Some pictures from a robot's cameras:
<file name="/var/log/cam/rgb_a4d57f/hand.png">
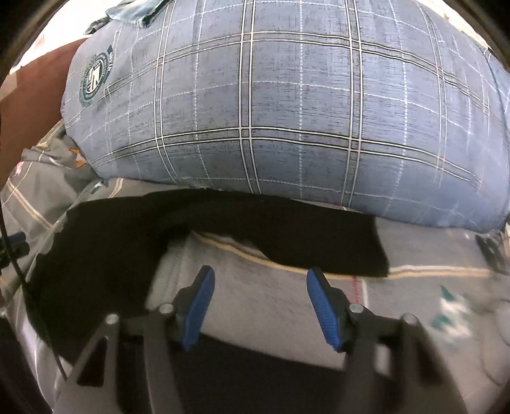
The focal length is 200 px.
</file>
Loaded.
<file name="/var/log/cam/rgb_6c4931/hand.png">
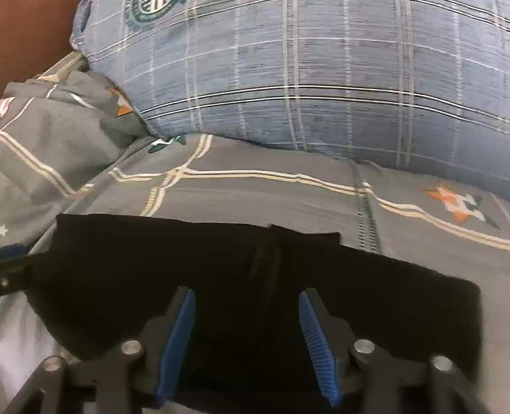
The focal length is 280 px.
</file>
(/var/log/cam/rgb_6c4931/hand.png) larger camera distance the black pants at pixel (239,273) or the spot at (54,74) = the spot at (54,74)
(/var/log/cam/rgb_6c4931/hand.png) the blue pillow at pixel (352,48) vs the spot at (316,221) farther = the blue pillow at pixel (352,48)
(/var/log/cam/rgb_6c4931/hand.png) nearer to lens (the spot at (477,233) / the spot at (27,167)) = the spot at (477,233)
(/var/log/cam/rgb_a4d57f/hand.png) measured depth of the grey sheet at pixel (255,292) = 7 in
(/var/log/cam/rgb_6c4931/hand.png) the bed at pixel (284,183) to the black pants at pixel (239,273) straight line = 6 in
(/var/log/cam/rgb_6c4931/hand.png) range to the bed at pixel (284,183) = 12 in
